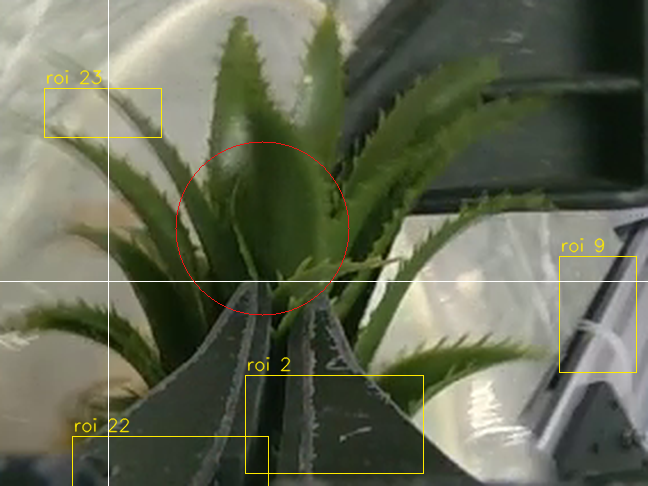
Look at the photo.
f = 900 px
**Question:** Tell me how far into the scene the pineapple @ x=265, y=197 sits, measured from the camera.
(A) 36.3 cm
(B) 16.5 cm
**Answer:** (B)

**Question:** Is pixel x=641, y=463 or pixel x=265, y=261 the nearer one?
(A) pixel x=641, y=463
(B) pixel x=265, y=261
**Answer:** (B)

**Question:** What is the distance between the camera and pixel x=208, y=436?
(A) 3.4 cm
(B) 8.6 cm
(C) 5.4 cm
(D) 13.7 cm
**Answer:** (B)

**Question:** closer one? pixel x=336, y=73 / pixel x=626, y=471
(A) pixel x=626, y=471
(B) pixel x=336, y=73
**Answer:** (B)

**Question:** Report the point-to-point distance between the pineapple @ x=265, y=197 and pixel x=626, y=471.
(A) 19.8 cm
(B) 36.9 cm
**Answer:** (B)

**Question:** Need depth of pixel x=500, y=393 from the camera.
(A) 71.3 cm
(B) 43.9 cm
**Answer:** (B)

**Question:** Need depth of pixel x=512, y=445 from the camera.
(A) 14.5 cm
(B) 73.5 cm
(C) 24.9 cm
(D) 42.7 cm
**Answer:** (D)

